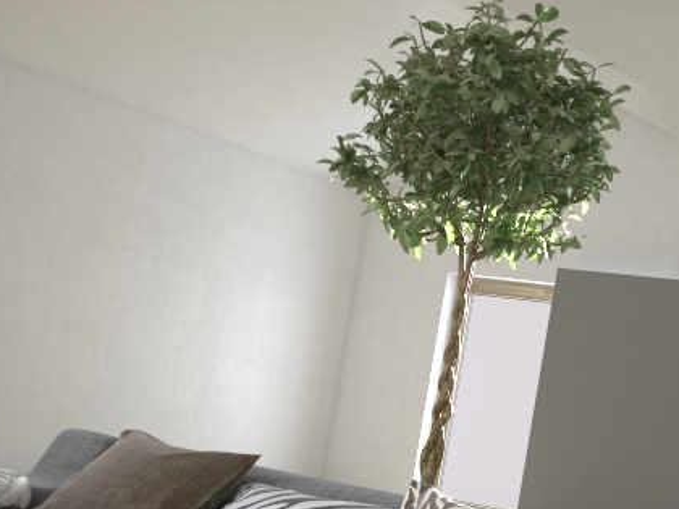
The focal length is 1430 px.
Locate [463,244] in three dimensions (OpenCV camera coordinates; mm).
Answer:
(336, -28, 3968)

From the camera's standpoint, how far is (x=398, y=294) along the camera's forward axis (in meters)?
12.9

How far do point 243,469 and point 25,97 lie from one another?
23.8 feet

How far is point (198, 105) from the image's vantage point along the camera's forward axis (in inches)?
442

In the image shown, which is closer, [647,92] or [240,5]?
[647,92]

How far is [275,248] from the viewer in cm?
1237

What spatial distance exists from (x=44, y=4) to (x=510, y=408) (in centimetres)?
496

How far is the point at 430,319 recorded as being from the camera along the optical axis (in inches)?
496

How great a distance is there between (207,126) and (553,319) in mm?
3052

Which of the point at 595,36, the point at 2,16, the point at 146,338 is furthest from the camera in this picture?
the point at 146,338

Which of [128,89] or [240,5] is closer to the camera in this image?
[240,5]

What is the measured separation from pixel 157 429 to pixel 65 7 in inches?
134

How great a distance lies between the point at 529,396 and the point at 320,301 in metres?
2.06

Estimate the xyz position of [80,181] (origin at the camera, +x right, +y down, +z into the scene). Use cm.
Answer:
(-179, -49, 1080)

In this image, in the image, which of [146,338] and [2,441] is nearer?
[2,441]

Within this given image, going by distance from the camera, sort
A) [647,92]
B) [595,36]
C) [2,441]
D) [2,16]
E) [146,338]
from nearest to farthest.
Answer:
[595,36] < [647,92] < [2,16] < [2,441] < [146,338]

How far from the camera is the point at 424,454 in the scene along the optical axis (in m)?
3.89

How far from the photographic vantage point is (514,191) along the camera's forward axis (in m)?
3.73

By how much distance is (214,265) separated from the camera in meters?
11.8

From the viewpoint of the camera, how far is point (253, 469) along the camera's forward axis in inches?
146

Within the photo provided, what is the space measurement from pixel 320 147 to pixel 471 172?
8547 millimetres

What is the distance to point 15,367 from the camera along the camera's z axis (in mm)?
10470

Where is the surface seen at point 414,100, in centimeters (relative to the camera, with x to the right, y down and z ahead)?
(20, -40, 384)
